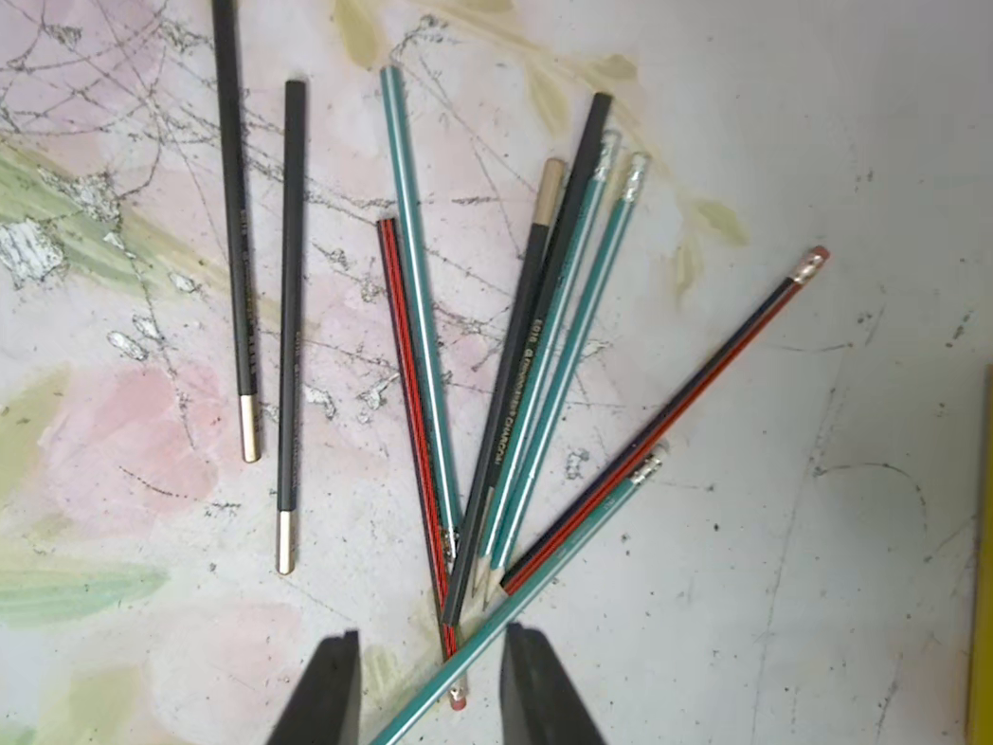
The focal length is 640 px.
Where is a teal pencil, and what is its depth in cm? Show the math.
Position in the image: (518, 498)
Endpoints: (493, 566), (639, 154)
Span in pixels = √((639 - 493)² + (566 - 154)²) = 437 px
Physical span ≈ 16.7 cm
Distance from the camera = focal length · physical span / span in pixels = 640 · 16.7 / 437 = 24.5 cm
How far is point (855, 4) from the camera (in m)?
0.268
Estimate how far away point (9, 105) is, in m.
0.227
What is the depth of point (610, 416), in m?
0.268
